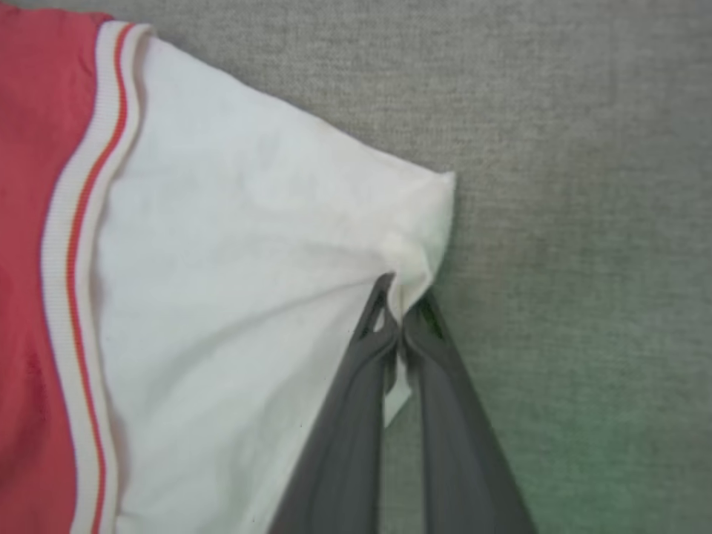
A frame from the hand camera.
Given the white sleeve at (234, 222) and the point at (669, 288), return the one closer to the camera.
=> the point at (669, 288)
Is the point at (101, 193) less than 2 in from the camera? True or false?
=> false
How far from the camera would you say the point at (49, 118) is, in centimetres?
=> 12.6 cm
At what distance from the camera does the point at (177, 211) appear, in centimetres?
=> 11.5 cm
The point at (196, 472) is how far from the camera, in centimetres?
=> 11.4 cm
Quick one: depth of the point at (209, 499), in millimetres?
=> 113 mm
